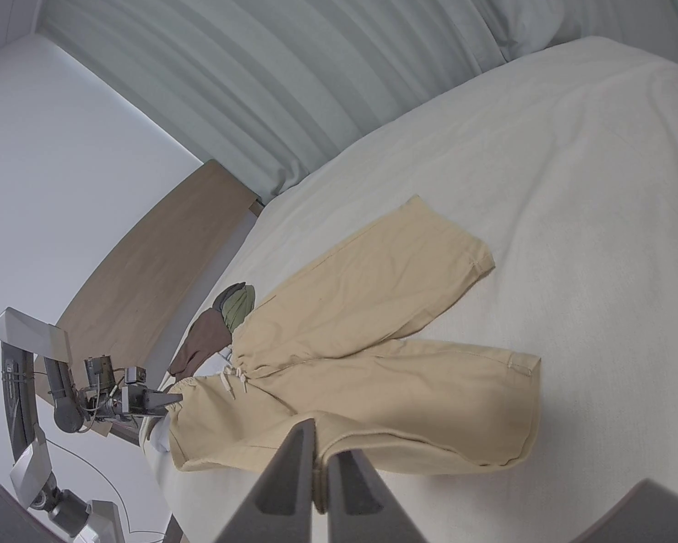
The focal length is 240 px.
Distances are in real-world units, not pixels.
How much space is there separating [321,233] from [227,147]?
1.057 meters

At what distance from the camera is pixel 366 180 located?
25.43 inches

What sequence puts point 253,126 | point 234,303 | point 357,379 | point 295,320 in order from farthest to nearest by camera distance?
point 253,126 → point 234,303 → point 295,320 → point 357,379

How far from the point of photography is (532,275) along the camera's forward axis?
7.49 inches

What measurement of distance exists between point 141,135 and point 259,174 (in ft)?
2.562

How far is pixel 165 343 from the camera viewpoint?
0.835 m

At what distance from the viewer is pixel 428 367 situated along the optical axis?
0.655 ft

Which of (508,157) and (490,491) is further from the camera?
(508,157)

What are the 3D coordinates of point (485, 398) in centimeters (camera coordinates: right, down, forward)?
(11.7, 9.6, 15.5)

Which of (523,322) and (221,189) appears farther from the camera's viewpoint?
(221,189)

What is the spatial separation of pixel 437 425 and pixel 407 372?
0.058m

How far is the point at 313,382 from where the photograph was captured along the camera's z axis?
27.7 centimetres

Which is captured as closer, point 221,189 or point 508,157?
point 508,157

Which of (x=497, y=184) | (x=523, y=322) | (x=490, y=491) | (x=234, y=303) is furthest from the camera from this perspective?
(x=234, y=303)

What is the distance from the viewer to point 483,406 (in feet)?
0.497

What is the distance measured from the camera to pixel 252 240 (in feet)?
3.548

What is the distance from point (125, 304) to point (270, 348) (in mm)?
871

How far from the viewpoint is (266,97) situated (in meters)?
1.033

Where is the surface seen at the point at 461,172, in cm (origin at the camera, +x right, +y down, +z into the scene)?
(21.4, -17.4, 38.3)

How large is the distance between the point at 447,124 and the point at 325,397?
70.2 cm

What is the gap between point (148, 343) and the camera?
772 mm

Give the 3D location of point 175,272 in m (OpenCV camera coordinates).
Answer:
(-0.765, -0.011, 0.963)

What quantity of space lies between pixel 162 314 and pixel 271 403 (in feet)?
2.906
